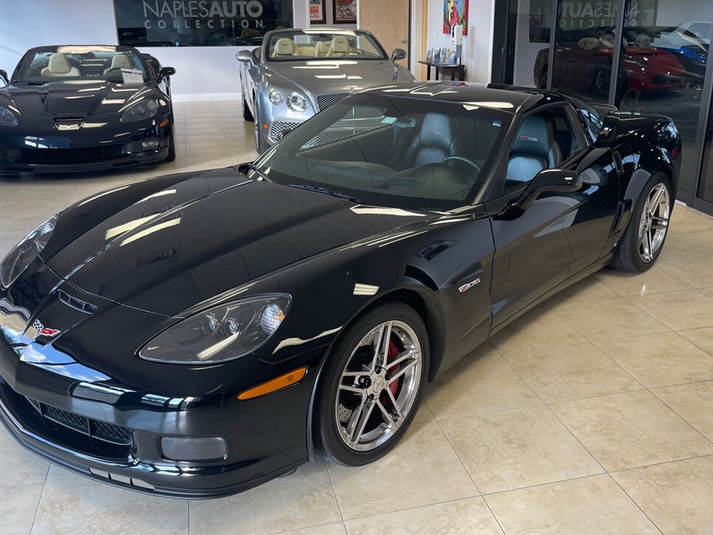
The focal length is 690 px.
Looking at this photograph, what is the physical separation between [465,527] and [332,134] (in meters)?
1.92

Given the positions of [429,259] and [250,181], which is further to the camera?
[250,181]

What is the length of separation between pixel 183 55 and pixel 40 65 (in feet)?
18.5

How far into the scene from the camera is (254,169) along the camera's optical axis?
3279 millimetres

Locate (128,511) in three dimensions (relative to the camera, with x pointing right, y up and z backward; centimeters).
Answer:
(-74, -79, -229)

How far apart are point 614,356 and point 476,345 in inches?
32.6

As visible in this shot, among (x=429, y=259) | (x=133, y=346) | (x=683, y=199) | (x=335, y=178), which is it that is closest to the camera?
(x=133, y=346)

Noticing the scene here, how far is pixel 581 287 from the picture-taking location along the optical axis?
13.4ft

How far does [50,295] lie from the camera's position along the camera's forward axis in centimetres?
232

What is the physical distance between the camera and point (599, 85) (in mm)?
7231

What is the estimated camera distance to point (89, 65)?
7.43 metres

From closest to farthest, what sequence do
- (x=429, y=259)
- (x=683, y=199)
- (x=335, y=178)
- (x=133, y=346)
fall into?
1. (x=133, y=346)
2. (x=429, y=259)
3. (x=335, y=178)
4. (x=683, y=199)

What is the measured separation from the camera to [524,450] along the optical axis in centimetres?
257

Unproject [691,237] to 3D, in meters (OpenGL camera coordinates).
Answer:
(2.51, 0.22, -5.06)

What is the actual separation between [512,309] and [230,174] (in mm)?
1449

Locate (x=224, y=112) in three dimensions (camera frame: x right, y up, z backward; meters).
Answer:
(-2.13, 2.50, -11.20)

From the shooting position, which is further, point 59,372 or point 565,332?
point 565,332

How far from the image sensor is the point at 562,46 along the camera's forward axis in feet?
26.1

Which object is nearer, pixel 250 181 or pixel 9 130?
pixel 250 181

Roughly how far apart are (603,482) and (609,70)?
18.6ft

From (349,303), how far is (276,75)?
5.54 metres

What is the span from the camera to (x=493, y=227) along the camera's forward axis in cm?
278

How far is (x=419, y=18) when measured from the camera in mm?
13373
